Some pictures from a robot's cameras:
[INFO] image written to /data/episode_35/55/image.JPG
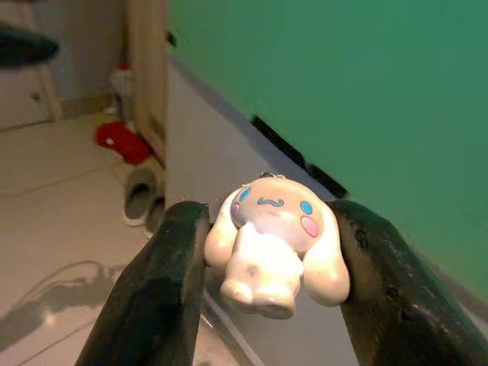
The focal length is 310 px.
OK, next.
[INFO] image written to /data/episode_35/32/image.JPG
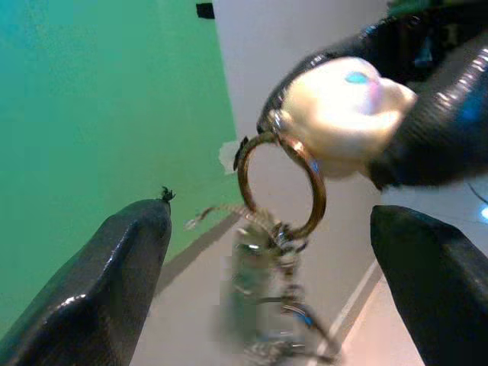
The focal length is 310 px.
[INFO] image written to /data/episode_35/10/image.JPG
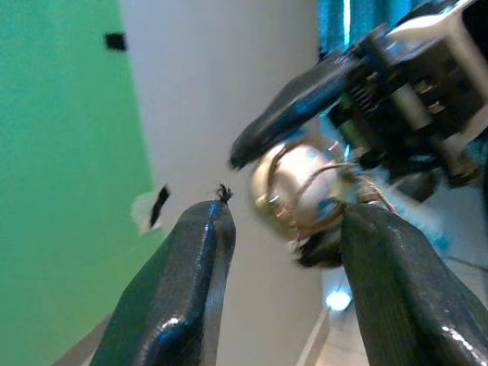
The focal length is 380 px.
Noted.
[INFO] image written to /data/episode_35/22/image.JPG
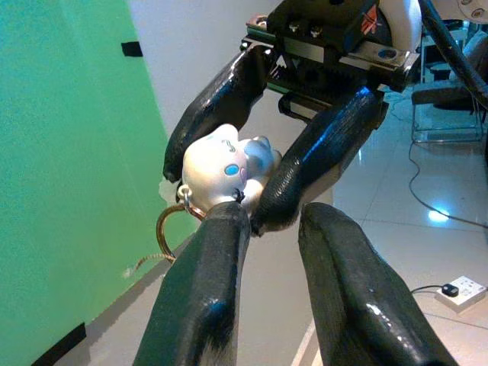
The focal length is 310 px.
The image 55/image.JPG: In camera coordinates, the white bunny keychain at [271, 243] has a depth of 0.075 m.
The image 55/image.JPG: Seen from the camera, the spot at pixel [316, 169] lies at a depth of 0.329 m.
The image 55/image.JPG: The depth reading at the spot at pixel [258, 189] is 0.086 m.
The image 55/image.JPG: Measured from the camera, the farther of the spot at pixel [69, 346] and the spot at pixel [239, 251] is the spot at pixel [69, 346].
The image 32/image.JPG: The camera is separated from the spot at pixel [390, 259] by 0.088 m.
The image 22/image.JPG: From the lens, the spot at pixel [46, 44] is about 0.290 m away.
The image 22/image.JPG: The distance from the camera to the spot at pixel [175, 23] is 0.435 m.
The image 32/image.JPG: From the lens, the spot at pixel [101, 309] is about 0.059 m away.
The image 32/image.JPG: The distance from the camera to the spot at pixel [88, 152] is 0.295 m.
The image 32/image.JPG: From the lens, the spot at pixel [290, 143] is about 0.085 m away.
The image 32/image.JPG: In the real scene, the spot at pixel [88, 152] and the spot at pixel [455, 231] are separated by 0.302 m, point to point.
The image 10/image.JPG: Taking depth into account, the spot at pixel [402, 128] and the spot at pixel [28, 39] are 0.289 m apart.
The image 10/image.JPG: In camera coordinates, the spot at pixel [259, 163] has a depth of 0.134 m.
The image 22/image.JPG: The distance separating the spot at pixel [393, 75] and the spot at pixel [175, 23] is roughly 0.398 m.
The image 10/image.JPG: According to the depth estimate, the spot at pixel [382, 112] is 0.161 m from the camera.
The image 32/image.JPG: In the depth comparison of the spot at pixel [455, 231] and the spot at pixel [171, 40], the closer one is the spot at pixel [455, 231].
